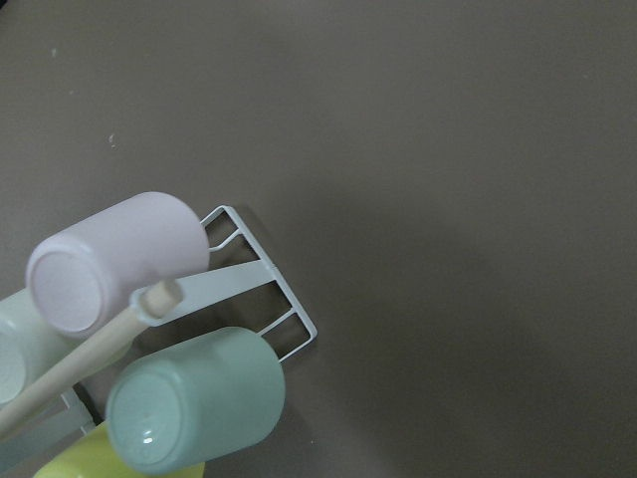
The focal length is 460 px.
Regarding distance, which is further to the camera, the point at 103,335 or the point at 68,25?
the point at 68,25

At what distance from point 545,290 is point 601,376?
71 mm

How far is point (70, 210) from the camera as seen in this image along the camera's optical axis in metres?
0.42

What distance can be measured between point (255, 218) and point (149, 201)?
0.358 ft

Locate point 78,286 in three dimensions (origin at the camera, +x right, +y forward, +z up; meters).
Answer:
(-0.124, 0.237, -0.023)

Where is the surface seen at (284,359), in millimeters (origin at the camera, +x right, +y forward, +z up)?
(-28, 379, -97)

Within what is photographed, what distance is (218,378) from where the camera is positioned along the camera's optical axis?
0.803ft

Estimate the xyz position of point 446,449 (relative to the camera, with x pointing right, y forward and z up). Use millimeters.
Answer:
(97, 352, -158)

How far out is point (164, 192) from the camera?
40.1cm

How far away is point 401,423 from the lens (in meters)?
0.36

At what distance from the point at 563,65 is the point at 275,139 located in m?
0.22

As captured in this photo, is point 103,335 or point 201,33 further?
point 201,33

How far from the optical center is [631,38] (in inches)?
12.58

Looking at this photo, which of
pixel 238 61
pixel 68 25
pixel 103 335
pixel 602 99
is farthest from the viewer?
pixel 68 25

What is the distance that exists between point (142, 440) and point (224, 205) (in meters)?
0.19

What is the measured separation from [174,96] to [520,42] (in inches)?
10.94

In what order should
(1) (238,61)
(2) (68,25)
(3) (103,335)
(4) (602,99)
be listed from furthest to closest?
1. (2) (68,25)
2. (1) (238,61)
3. (4) (602,99)
4. (3) (103,335)

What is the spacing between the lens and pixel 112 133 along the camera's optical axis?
0.41m

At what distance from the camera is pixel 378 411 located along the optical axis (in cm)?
36.3

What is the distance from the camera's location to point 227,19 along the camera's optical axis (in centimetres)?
38.6

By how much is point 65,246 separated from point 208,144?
7.14 inches

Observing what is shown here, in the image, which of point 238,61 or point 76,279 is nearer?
point 76,279

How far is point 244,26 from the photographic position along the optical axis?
0.38m
